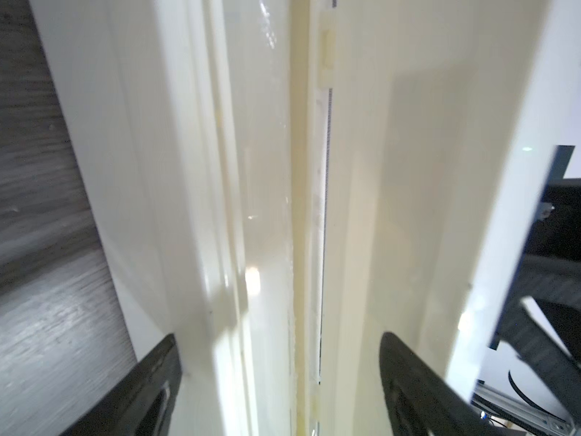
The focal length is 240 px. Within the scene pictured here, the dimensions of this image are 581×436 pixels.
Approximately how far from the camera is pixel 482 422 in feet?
0.203

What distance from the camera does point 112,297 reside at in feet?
0.395

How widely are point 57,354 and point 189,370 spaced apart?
0.225ft

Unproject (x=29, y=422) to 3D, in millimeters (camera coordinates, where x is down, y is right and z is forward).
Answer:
(83, -113, 101)

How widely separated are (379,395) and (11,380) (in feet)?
0.547

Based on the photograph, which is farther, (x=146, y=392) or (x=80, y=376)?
(x=80, y=376)

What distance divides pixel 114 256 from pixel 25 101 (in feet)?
0.210

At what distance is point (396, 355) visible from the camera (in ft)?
0.284

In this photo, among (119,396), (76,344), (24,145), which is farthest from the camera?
(76,344)

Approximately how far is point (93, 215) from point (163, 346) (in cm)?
6.8

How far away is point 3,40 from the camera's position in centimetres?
7.4

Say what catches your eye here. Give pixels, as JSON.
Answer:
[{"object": "dispenser", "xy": [155, 150]}]

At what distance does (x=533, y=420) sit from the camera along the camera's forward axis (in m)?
0.567

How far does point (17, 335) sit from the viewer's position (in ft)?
0.301

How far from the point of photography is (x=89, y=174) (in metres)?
0.095

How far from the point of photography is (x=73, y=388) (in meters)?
0.113

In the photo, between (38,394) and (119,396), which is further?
(38,394)

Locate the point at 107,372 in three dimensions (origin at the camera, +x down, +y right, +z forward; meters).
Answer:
(0.077, -0.098, 0.126)
